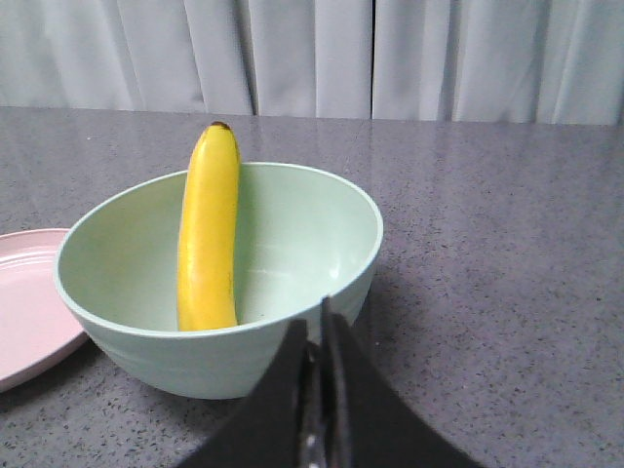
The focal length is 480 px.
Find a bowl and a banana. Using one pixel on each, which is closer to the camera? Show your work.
Bowl: at (292, 234), depth ~ 39.1 cm
Banana: at (208, 234), depth ~ 33.9 cm
Depths: 33.9 < 39.1
Closer: banana
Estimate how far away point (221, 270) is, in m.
0.335
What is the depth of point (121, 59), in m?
0.810
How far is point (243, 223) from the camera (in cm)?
39.8
